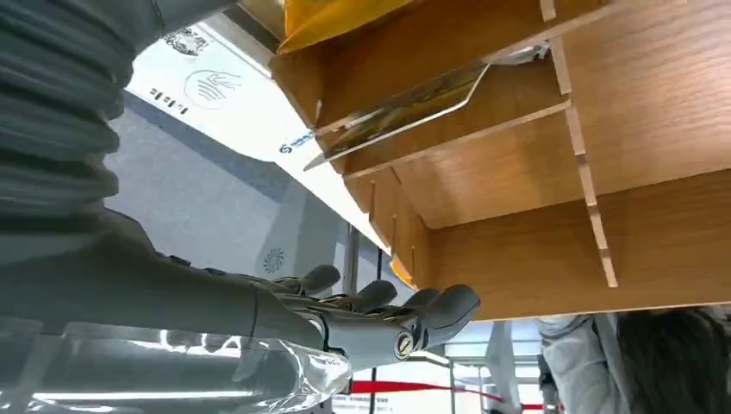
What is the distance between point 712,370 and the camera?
0.540 meters

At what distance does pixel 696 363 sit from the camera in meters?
0.548

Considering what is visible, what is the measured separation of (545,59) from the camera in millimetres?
140

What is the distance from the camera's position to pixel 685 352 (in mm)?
560

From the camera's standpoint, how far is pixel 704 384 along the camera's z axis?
21.04 inches

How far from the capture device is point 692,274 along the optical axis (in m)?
0.167

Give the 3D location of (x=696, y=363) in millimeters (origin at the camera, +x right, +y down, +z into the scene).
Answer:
(489, 229, 549)

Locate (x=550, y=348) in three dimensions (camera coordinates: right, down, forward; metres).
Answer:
(0.341, 0.258, 0.686)

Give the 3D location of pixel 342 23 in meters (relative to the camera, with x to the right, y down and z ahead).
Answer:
(-0.009, -0.071, 0.142)

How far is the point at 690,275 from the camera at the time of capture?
167 millimetres

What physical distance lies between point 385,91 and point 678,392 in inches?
26.48

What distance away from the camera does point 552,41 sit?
122 mm

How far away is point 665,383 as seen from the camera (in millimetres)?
552
